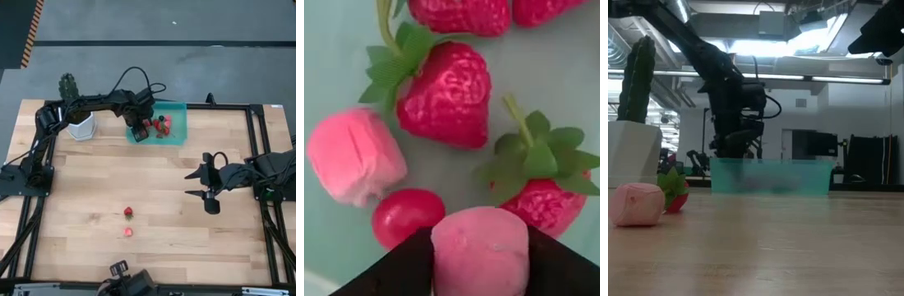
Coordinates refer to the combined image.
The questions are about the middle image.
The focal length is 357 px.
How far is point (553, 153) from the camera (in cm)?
11.4
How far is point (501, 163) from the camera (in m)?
0.121
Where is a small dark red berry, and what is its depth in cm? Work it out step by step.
Location: (407, 215)
Endpoints: (373, 231), (437, 195)
Size in the image = √((437 - 373)² + (231 - 195)²) = 73 px
Actual size ≈ 2.4 cm
Distance = focal length · actual size / size in the image = 357 · 2.4 / 73 = 11.7 cm
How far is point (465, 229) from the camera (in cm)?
9.1
